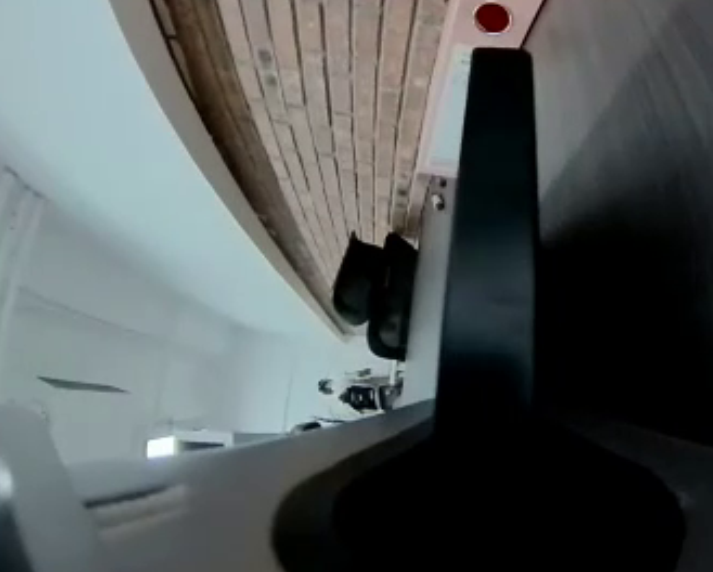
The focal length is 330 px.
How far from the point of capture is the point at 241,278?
2.029 meters

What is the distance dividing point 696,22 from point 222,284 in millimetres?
2556

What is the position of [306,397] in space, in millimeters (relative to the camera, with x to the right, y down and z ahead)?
(-672, 1410, 4388)

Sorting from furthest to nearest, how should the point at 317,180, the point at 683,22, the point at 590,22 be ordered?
the point at 317,180 → the point at 590,22 → the point at 683,22

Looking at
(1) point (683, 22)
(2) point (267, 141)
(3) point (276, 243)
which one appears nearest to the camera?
(1) point (683, 22)

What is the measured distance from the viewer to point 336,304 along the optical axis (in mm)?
1115

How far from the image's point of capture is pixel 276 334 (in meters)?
4.419

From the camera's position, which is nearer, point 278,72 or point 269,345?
point 278,72

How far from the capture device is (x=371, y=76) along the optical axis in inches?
25.19

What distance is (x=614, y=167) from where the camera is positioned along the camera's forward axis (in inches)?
3.16

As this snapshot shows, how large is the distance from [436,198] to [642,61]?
21.44 inches

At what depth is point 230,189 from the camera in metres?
1.137

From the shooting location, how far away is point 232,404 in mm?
4381

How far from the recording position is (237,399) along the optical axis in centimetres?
439.5

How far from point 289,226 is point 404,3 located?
45.52 inches

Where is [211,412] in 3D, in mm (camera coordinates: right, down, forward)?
(-1889, 1585, 4312)

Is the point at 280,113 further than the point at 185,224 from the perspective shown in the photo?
No

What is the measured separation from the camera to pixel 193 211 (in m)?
1.246

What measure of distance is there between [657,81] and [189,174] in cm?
112.7

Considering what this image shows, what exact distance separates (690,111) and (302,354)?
4534 millimetres

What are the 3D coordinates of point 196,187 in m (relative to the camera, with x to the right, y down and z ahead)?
(-0.519, -0.290, 1.050)

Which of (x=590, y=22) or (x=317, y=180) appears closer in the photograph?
(x=590, y=22)

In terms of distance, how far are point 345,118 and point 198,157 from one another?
1.431 feet
